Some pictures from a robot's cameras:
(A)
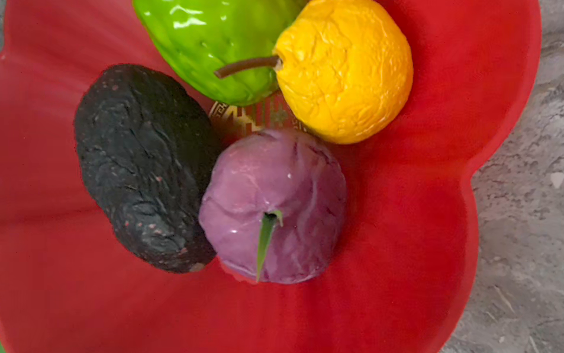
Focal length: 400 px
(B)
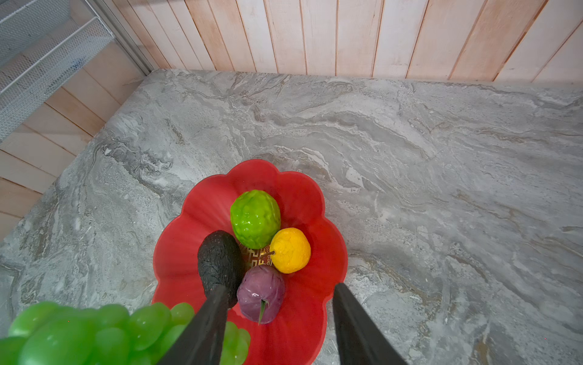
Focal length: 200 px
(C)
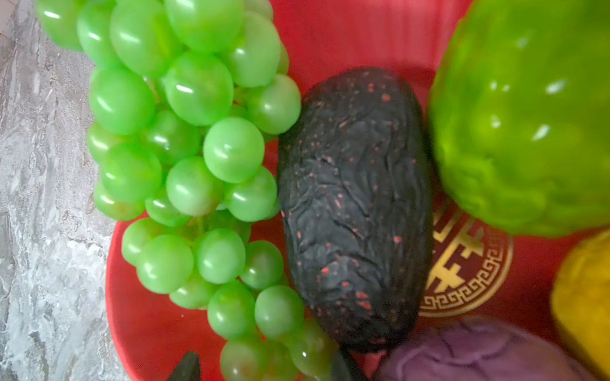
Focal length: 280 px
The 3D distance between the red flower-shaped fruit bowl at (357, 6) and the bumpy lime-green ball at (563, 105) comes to 10 cm.
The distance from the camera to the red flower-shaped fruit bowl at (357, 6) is 14 cm.
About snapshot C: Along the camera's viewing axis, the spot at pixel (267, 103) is 9 cm out.
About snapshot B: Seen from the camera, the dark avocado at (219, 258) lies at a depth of 25 cm.
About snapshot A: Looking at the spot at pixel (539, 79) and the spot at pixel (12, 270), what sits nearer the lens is the spot at pixel (539, 79).
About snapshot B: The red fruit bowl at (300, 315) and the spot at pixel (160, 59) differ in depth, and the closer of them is the red fruit bowl at (300, 315).
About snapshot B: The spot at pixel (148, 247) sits 35 cm from the camera.
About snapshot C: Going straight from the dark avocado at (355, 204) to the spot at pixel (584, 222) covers 6 cm.
